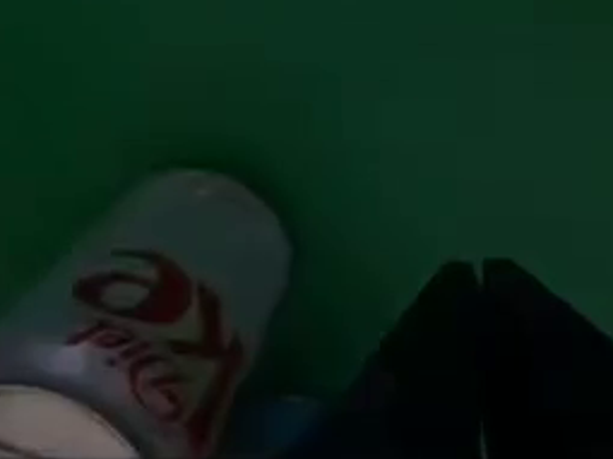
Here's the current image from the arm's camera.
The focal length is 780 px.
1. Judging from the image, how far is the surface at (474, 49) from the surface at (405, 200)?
about 5.6 centimeters
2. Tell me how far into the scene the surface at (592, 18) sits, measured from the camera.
about 22.5 centimeters
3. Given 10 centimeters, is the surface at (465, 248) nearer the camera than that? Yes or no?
no
